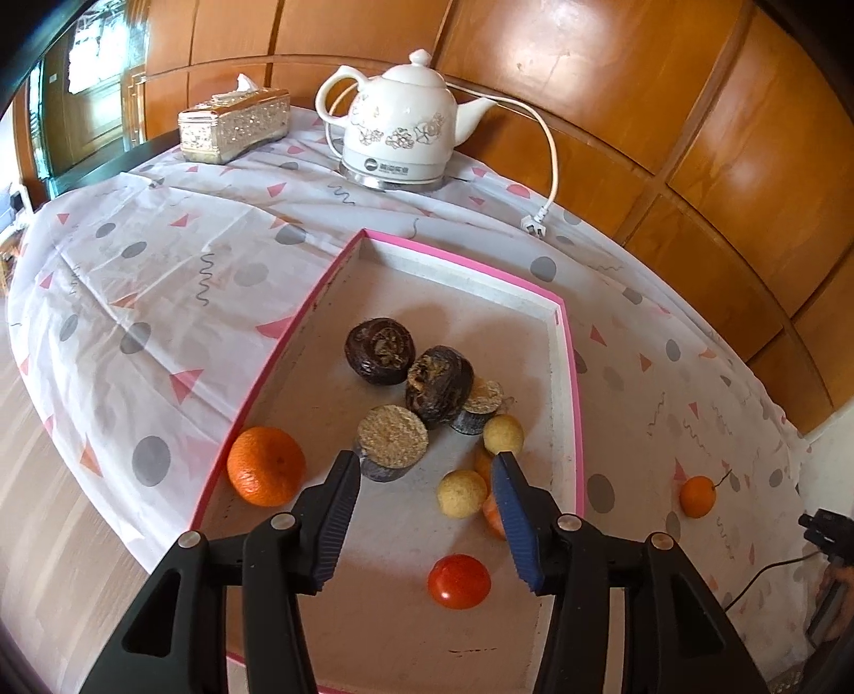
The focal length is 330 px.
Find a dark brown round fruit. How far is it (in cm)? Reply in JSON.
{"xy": [378, 348], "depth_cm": 19.0}
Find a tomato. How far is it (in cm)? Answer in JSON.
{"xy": [458, 582], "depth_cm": 12.7}
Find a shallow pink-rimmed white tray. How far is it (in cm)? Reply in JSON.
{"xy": [378, 635], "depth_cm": 12.0}
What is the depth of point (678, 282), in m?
0.406
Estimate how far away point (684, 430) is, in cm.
27.5
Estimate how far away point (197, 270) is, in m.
0.222
